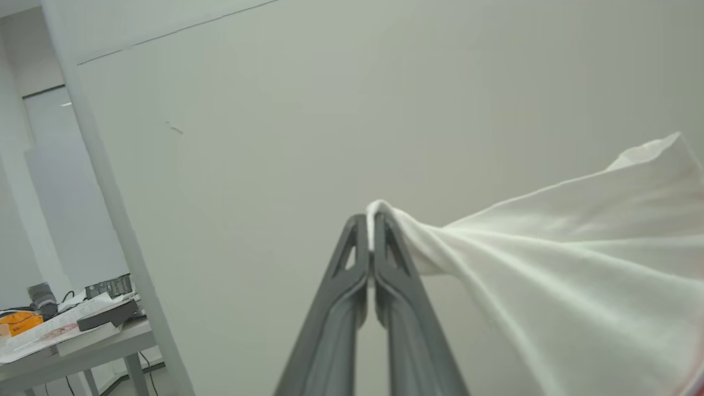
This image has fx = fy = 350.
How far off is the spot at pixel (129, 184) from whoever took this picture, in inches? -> around 16.8 in
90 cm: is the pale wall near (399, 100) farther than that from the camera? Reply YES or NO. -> NO
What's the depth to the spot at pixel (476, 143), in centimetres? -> around 42.7 cm
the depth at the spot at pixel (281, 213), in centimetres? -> around 41.6 cm
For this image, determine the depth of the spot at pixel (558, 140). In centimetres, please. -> around 43.9 cm
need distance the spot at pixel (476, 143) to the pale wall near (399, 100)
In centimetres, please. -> around 11.3 cm
